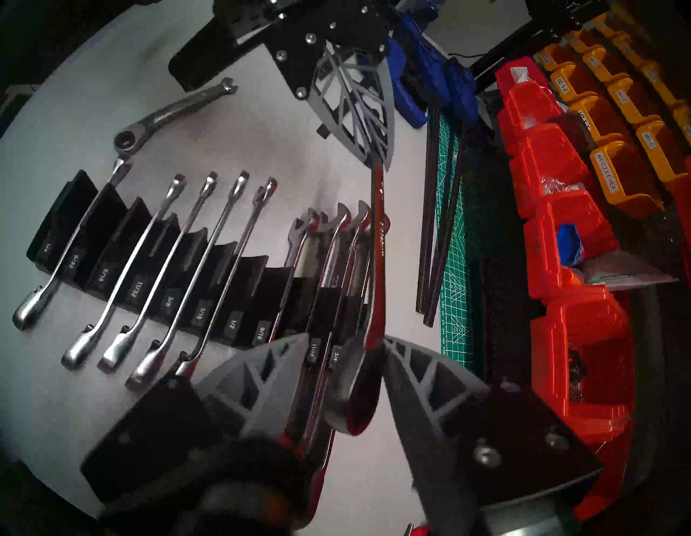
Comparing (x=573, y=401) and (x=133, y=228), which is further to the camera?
(x=573, y=401)

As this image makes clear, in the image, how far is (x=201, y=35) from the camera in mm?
101

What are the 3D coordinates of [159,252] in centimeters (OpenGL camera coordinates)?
(-10.5, 0.8, -14.2)

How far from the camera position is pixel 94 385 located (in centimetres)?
12.0

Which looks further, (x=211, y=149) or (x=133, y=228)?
(x=211, y=149)

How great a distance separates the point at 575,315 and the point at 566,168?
0.208 metres

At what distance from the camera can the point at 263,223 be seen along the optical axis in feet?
0.663

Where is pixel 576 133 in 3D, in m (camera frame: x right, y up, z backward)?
(0.297, 0.167, -0.269)

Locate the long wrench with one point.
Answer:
(377,231)

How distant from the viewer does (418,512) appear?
0.673 feet

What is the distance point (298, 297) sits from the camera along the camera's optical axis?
0.180 m

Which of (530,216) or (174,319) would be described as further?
(530,216)

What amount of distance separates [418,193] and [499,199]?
0.221 metres

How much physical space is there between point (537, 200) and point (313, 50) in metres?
0.254

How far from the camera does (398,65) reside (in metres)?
0.320

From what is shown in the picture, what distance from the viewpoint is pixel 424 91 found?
370mm

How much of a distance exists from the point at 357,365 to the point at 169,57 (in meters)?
0.290

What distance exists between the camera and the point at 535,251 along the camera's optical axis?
0.238m
